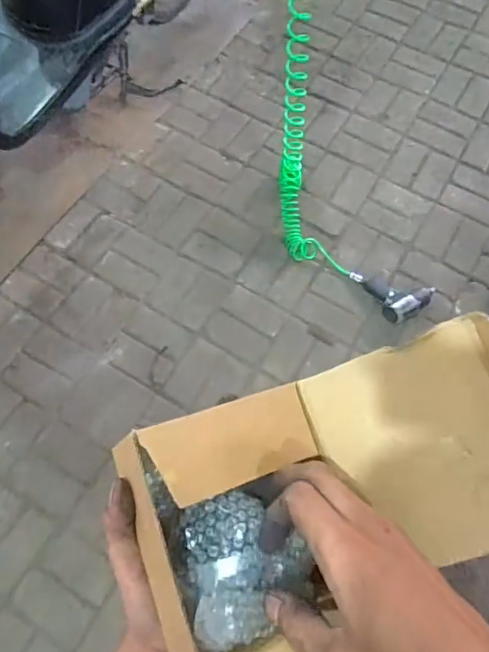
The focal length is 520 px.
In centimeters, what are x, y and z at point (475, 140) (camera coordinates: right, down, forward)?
(84.3, -67.8, 191.2)

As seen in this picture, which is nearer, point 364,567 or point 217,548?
point 364,567

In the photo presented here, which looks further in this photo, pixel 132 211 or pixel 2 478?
pixel 132 211

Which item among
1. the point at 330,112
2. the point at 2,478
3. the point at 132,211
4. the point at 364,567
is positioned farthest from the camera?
the point at 330,112

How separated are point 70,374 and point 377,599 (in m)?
1.45

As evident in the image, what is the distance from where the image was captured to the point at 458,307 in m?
1.66

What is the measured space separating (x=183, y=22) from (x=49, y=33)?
2.607 ft

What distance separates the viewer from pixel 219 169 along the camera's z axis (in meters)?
1.90

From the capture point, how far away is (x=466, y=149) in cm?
189.8

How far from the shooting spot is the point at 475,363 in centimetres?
32.2

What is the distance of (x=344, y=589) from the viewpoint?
0.839 feet

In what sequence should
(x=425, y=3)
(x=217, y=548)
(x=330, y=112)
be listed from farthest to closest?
(x=425, y=3) → (x=330, y=112) → (x=217, y=548)

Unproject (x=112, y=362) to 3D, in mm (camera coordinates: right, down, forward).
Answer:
(-401, 112, 1592)

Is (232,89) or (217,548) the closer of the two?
(217,548)

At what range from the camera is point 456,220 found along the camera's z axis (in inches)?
69.94

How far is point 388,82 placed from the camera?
2076 mm

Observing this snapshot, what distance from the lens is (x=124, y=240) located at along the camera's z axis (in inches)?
69.25

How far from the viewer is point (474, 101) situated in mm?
2024

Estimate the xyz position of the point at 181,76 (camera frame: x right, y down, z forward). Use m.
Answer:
(-0.251, -0.987, 2.076)

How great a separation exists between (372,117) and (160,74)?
2.785ft

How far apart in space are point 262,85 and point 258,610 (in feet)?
6.89

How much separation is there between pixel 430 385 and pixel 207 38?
2222mm

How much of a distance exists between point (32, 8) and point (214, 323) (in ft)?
3.51
